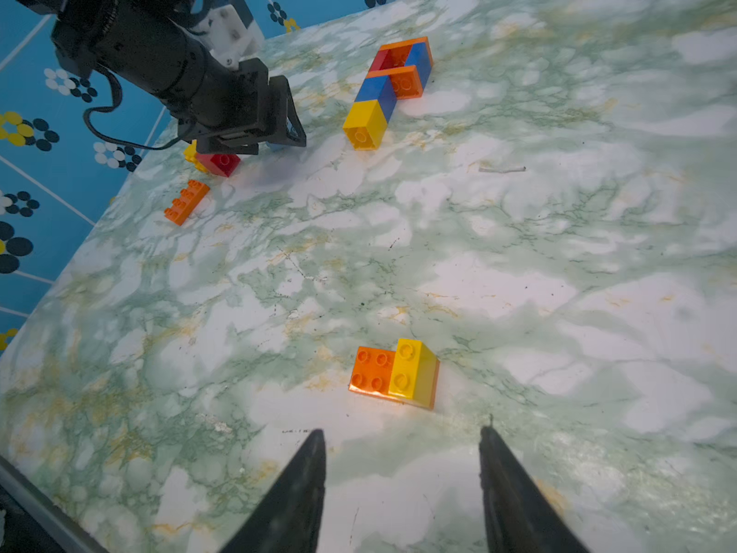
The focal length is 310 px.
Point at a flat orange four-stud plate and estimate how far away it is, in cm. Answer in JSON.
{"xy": [371, 371], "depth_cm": 21.3}
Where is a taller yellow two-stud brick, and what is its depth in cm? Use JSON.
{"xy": [412, 371], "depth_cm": 18.0}
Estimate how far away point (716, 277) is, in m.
0.19
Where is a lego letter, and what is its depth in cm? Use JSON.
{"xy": [389, 86], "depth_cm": 36.4}
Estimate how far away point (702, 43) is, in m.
0.28
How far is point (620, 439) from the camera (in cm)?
17.4
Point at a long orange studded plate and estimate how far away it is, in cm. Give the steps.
Position in the image: (186, 201)
Edge pixels: (171, 220), (202, 182)
Span in pixels = sqrt((202 - 171)^2 + (220 - 182)^2) = 49 px
True span: about 6.3 cm
Depth = focal length * true span / span in pixels = 310 * 6.3 / 49 = 39.9 cm
